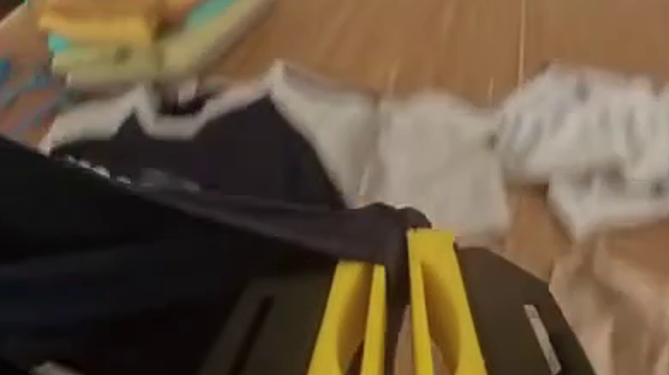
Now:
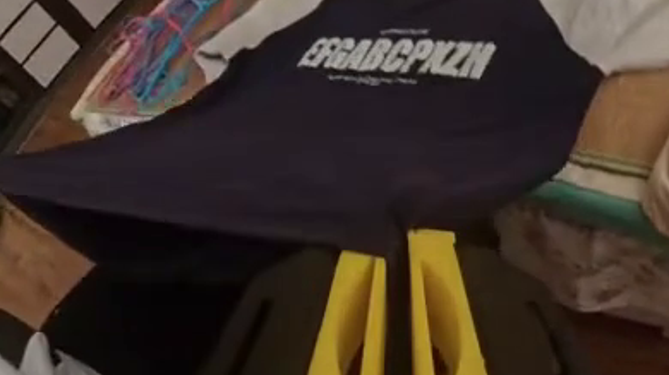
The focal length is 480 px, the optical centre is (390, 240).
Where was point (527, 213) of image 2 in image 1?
out of view
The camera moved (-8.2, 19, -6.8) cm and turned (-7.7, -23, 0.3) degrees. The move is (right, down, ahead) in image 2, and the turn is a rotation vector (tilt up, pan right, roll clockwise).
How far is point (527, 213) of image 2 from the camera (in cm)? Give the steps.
In image 1: out of view, so can't triangulate
Depth: about 50.0 cm
